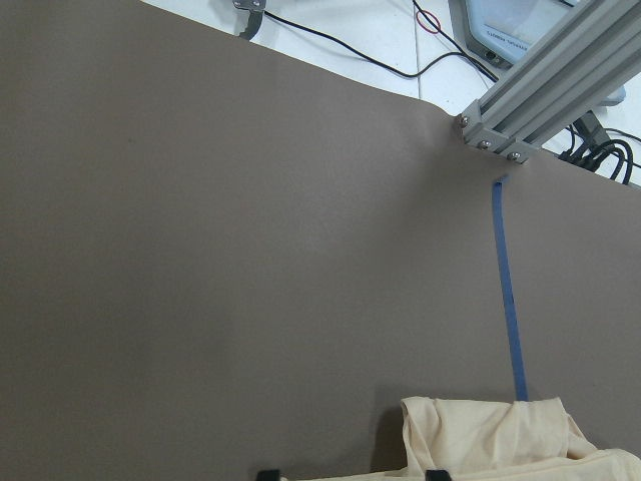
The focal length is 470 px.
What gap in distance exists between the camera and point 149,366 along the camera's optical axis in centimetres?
22.8

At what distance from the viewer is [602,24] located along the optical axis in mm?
289

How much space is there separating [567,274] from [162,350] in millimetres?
320

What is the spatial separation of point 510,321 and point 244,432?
206 millimetres

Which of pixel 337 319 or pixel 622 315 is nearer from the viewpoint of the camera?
pixel 337 319

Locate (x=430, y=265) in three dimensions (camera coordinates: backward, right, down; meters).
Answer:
(-0.327, 0.077, 0.015)

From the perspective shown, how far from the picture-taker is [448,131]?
0.39 metres

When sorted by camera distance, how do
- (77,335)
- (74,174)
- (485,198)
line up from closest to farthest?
(77,335)
(74,174)
(485,198)

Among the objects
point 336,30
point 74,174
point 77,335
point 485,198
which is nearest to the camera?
point 77,335

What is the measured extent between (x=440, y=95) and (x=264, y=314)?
441mm

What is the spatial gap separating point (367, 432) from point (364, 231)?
0.13 meters

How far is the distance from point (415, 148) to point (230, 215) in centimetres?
16.9

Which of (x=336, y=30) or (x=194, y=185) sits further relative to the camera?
(x=336, y=30)

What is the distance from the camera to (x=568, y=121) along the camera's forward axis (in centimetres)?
36.4

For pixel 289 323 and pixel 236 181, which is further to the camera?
pixel 236 181

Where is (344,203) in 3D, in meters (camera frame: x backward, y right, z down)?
(-0.319, 0.016, -0.027)

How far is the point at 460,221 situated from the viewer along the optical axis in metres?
0.36

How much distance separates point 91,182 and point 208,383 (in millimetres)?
126

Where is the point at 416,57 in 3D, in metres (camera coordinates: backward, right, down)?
(-0.606, 0.124, -0.242)

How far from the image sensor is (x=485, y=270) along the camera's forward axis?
13.63 inches

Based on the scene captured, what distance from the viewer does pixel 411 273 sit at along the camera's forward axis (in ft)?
1.04

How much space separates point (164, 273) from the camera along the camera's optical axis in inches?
9.86

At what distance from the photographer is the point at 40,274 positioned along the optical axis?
0.23 meters
